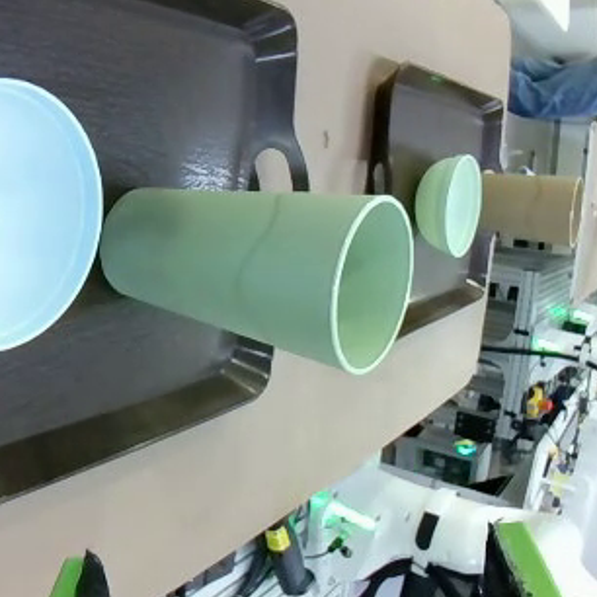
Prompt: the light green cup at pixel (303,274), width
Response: Roughly 7.2 centimeters.

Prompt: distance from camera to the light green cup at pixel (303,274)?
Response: Roughly 31.5 centimeters.

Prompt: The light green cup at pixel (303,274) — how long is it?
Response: Roughly 17.2 centimeters.

